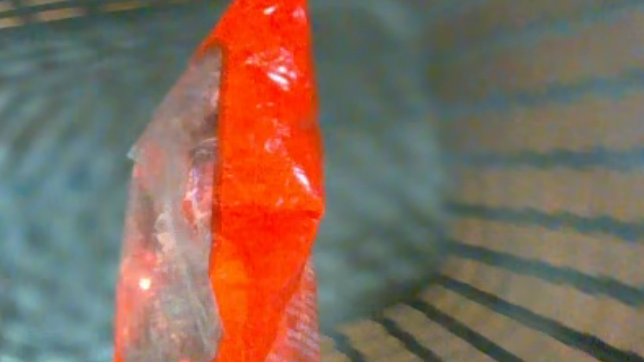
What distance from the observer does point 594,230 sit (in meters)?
0.290

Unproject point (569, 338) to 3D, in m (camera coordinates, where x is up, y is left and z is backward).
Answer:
(-0.083, -0.128, -0.290)

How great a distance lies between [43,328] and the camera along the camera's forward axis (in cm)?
32.0

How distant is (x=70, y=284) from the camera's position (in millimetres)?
325

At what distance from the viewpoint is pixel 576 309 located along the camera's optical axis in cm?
29.4

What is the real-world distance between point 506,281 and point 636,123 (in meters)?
0.126

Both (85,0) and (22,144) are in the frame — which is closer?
(85,0)

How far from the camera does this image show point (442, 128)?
391 millimetres

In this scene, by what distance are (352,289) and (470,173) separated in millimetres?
115

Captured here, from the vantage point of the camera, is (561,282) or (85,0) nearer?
(85,0)

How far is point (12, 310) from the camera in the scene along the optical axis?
313 millimetres

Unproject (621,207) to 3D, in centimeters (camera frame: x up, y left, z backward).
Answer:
(-1.4, -14.4, -27.4)

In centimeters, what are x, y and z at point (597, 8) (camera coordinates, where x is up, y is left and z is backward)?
(8.0, -12.8, -26.9)

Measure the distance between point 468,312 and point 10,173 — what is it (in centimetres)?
30.5

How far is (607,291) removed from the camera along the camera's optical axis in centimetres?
28.0

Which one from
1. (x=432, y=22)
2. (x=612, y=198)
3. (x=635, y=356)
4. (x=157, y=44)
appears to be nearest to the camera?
(x=635, y=356)

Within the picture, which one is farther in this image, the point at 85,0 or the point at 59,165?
the point at 59,165

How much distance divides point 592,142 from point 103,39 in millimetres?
289

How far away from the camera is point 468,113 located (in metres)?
0.369

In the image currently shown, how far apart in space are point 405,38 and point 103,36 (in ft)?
0.676

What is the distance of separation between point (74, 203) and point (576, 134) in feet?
0.972

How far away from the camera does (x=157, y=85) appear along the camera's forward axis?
344 millimetres

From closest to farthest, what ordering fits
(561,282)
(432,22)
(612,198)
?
(612,198)
(561,282)
(432,22)
